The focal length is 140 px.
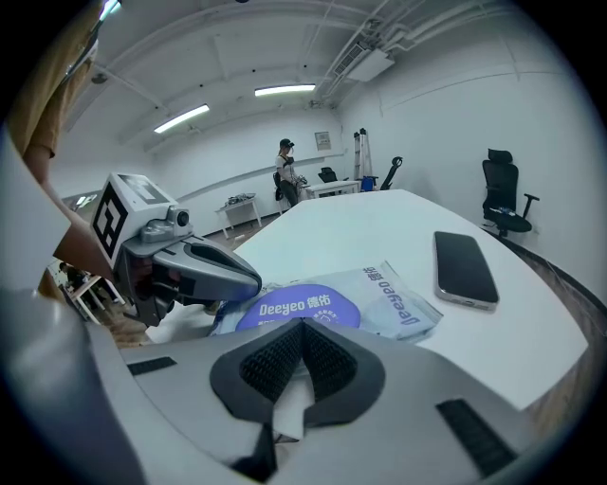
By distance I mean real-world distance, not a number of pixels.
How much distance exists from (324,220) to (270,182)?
4.01 m

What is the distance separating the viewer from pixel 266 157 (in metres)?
3.55

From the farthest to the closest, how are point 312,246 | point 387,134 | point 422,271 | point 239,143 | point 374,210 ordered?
point 239,143
point 387,134
point 374,210
point 312,246
point 422,271

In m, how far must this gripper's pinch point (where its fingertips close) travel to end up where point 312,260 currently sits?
0.15

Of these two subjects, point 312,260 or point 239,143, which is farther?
point 239,143

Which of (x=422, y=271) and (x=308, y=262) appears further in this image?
(x=308, y=262)

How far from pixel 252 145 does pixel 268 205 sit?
1.77 m

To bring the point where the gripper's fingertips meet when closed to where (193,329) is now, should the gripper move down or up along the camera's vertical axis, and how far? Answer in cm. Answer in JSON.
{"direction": "down", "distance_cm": 6.5}

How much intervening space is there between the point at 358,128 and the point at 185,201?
17.124 ft

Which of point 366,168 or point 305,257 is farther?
point 366,168

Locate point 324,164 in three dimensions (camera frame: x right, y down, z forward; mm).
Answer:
(633, -2506, 3981)

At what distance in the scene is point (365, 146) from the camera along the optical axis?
2976 mm

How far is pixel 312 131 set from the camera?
11.420ft

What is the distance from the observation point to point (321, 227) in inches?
15.18

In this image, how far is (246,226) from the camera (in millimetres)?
3850

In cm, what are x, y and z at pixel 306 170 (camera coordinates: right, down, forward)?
(8.2, -227.0, 394.0)

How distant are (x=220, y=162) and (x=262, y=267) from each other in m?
4.43

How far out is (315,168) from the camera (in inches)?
156.34

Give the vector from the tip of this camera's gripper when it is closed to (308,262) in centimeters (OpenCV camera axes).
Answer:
(1.5, -2.4, 14.1)

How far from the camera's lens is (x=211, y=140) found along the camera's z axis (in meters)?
2.96

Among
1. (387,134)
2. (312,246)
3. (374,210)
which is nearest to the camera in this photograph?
(312,246)

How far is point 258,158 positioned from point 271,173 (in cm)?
56.7

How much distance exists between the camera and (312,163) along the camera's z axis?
3.89 meters

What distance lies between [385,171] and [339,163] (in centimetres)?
170.6

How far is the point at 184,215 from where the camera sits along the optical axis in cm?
13.8

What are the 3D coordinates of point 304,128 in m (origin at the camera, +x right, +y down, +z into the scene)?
(0.025, -3.385, 3.405)

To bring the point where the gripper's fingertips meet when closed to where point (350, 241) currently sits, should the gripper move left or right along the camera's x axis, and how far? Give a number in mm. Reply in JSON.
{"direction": "right", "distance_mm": 102}
